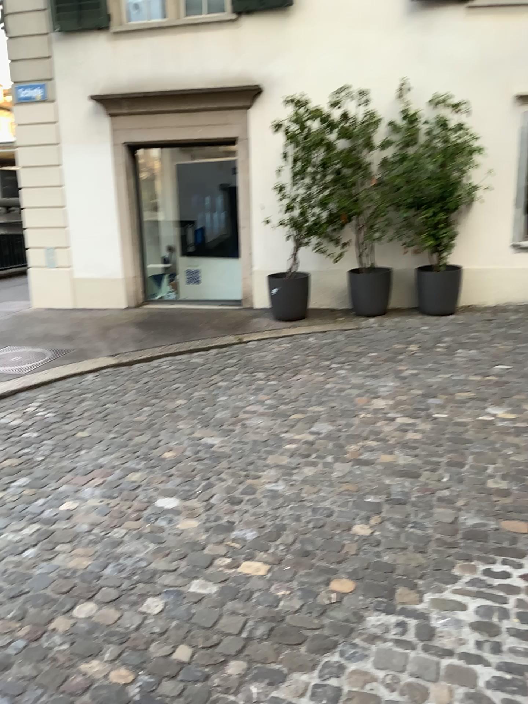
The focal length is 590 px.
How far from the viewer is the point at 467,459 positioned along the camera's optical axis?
10.9 ft

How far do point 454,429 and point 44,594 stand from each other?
8.38ft

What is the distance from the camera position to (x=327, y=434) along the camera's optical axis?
12.4ft

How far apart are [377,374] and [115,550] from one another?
2.88 m

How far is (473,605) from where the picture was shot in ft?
7.09

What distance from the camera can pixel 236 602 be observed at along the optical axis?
7.40ft

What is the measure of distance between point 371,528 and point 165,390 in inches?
102

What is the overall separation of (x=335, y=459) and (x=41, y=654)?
6.11ft

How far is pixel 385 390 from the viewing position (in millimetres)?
4535

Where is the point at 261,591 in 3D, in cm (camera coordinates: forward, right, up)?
(231, -2, -95)

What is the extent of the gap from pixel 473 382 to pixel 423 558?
2458 mm

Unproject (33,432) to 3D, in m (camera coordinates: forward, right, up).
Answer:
(4.20, -1.66, -0.59)

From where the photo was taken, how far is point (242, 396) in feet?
15.1

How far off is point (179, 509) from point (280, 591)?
2.80ft

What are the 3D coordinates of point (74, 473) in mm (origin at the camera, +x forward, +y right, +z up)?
(3479, -1132, -730)

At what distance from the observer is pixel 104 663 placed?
2.01 m

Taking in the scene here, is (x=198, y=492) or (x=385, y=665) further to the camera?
(x=198, y=492)

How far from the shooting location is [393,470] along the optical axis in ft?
10.6

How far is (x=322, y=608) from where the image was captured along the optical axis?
2.19m
